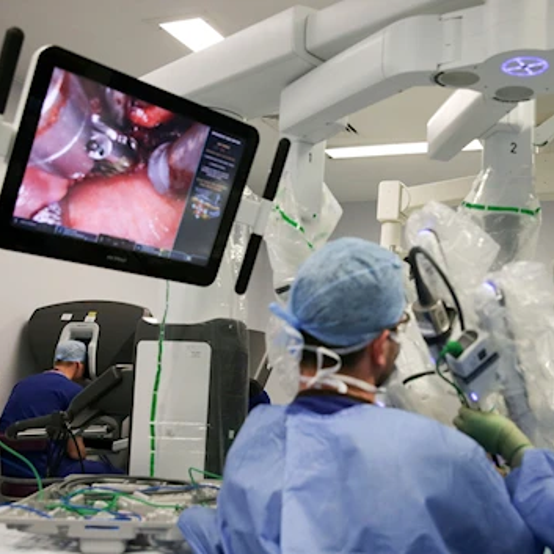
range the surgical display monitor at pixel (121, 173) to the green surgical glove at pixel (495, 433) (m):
0.80
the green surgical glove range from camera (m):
1.86
